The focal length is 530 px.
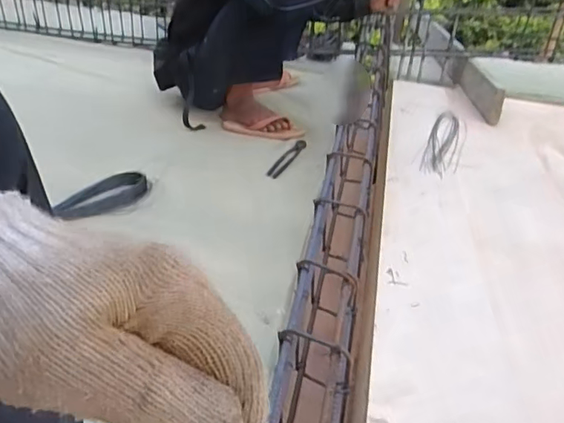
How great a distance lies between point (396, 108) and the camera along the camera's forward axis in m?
1.851

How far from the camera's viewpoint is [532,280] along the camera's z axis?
41.13 inches

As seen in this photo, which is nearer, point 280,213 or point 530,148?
point 280,213

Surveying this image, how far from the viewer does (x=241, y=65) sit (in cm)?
152.8

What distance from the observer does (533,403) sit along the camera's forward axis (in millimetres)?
775

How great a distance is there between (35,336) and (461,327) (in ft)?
2.756

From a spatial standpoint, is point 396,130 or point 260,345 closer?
point 260,345

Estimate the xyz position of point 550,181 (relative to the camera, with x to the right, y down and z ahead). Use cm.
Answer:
(73.1, -8.2, 144.5)

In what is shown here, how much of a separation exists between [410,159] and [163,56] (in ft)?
2.786

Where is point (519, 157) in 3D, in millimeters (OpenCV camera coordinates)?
(707, -160, 1575)

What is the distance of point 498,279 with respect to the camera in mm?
1037

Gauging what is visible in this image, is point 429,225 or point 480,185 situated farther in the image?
point 480,185

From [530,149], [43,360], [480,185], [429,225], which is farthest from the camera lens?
[530,149]

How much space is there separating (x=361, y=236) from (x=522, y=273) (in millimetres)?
347

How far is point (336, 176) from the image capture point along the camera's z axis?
1.197 meters

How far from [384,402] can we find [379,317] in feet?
0.592

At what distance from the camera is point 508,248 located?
113.4cm

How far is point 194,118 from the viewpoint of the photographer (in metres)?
1.663

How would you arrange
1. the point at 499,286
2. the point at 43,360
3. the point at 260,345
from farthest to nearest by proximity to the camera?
the point at 499,286 → the point at 260,345 → the point at 43,360

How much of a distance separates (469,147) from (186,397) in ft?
5.219

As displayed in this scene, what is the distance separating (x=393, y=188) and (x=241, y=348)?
116.9cm

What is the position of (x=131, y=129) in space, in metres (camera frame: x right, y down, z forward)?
(-0.492, -0.269, 1.737)

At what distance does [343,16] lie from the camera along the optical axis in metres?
1.960
